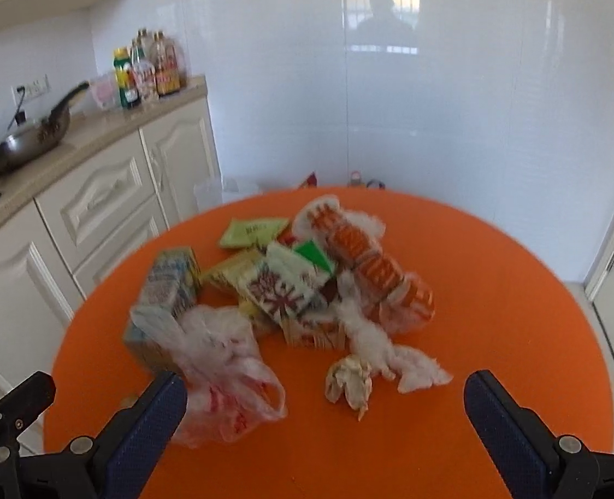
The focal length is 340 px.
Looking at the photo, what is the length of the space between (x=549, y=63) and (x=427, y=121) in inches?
19.41

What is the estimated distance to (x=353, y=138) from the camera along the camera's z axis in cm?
108.9

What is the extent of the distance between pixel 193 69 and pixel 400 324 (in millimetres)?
1157

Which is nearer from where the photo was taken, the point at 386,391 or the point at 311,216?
the point at 386,391

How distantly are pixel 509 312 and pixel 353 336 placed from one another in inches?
6.24

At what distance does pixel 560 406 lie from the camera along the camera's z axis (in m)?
0.186

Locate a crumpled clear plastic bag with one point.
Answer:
(226, 375)

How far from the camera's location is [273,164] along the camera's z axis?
1.208 m

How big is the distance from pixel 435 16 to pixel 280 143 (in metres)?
0.684

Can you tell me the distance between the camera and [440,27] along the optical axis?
2.630ft

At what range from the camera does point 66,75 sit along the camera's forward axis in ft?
3.053

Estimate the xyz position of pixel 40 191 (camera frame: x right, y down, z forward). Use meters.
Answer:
(-0.552, -0.134, 0.530)

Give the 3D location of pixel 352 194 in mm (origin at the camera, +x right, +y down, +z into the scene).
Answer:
(63, -77, 467)

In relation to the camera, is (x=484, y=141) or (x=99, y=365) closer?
(x=99, y=365)

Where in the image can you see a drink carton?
(164, 299)

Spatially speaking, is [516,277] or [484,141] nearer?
[516,277]

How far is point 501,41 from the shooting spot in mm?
768

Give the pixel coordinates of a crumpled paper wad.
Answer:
(349, 381)

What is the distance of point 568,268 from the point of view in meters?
1.150

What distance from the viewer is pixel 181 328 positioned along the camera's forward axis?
220mm

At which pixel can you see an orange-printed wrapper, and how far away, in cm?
(375, 266), 27.6 cm
